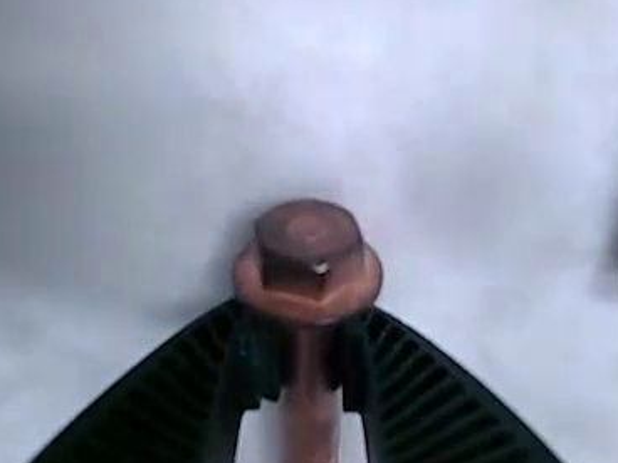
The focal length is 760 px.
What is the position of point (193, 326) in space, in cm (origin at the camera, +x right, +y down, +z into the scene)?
(-1.7, 1.4, 11.7)

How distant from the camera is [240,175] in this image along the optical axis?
0.366ft

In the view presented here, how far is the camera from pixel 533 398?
130 millimetres

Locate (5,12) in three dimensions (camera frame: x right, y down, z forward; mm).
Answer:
(-40, -29, 102)

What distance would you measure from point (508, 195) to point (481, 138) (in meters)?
0.010

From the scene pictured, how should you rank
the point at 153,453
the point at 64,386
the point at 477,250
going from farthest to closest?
the point at 64,386 > the point at 477,250 > the point at 153,453

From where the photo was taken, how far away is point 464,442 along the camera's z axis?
0.317 ft

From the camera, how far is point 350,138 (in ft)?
0.352

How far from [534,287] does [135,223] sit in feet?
0.206

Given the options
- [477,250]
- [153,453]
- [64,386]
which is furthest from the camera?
[64,386]

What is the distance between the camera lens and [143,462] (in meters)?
0.094

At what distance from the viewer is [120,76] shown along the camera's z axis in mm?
105

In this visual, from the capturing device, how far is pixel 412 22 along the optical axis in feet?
0.322

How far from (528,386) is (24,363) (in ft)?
0.283

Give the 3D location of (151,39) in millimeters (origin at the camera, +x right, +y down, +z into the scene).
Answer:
(-21, -26, 102)

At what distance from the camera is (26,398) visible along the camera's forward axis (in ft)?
0.453

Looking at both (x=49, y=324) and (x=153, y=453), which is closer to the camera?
(x=153, y=453)

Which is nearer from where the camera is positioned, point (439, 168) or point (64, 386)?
point (439, 168)

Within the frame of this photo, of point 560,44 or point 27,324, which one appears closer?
point 560,44

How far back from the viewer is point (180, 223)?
0.383 ft

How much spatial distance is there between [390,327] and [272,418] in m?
0.032

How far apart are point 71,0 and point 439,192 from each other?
0.187 feet

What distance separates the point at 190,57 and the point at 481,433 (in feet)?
0.207
